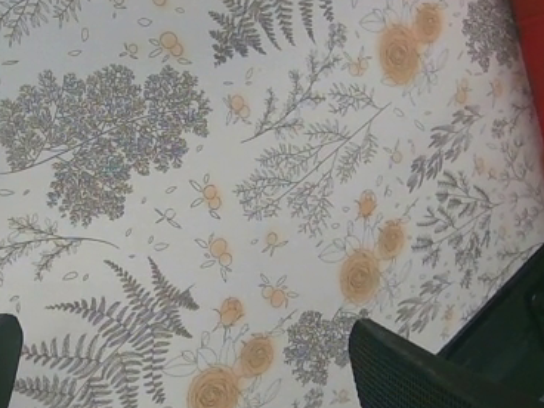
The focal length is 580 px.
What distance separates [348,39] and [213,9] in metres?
0.112

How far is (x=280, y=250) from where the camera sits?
0.407m

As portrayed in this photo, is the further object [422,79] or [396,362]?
[422,79]

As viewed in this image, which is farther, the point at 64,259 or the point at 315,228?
the point at 315,228

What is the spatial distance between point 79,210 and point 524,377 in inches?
18.15

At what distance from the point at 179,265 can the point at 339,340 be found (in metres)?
0.150

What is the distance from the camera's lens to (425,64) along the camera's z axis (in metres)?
0.488

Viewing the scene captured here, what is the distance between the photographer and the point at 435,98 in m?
0.496

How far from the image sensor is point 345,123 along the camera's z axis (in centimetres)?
44.0

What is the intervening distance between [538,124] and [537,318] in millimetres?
181

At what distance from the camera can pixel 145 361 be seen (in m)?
0.347

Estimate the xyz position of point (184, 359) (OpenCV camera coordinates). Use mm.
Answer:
(-56, 100, 363)

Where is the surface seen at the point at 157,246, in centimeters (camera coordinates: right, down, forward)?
(-7.1, 2.6, 35.2)

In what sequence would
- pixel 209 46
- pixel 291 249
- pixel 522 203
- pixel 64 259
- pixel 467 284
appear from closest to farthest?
pixel 64 259 < pixel 209 46 < pixel 291 249 < pixel 467 284 < pixel 522 203

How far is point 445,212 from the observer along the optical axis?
0.507 m

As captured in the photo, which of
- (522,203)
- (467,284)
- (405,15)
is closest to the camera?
(405,15)

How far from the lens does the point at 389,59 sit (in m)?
0.465

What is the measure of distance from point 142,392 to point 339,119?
23.6 cm

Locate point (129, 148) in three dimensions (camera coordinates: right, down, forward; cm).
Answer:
(-8.5, -3.3, 34.0)

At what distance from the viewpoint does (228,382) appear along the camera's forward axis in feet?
1.256

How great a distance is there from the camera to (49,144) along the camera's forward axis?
0.312 meters

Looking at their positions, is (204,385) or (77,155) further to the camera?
(204,385)

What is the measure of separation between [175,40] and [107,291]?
15.8cm
